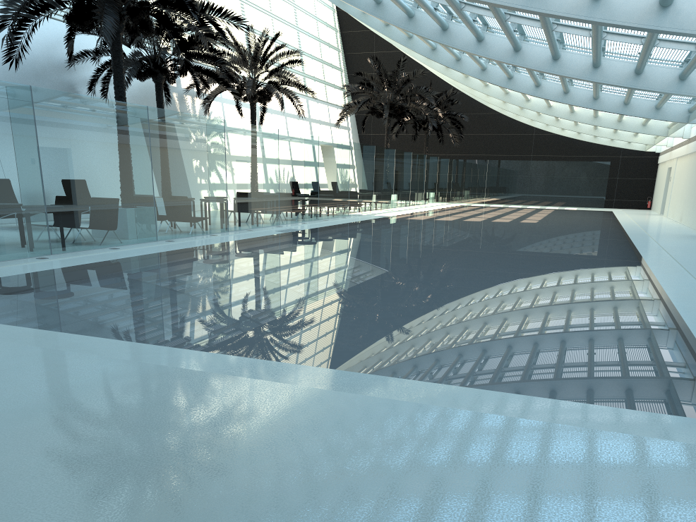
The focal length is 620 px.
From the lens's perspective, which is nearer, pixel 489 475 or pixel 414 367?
pixel 489 475

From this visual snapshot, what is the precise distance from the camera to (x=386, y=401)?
391 cm

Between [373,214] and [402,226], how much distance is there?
17.3ft

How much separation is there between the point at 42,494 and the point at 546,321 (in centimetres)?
536

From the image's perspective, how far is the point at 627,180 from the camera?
38214 mm

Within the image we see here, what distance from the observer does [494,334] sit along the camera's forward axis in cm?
602

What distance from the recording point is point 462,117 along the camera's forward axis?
39.2 meters

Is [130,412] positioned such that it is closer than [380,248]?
Yes

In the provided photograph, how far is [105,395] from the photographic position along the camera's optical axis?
3913 mm

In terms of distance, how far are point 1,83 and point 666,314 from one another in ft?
32.4

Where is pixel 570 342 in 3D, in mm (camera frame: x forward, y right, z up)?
(5747, 2094, -761)

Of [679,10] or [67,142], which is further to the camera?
[67,142]

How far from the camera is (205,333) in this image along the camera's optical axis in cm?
578

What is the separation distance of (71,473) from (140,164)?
1084cm

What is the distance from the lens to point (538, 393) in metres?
4.26

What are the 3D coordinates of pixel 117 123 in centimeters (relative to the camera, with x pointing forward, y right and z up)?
(1226, -432, 251)

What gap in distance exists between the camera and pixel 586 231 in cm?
2010

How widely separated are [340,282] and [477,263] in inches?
138

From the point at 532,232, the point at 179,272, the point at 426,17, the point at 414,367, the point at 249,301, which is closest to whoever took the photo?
the point at 414,367

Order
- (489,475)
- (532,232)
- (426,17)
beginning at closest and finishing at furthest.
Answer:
1. (489,475)
2. (426,17)
3. (532,232)

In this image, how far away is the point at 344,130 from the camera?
41679mm

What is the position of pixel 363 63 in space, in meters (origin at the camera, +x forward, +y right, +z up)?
(43.33, 1.00, 12.67)

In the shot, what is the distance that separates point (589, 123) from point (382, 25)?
32.2 ft
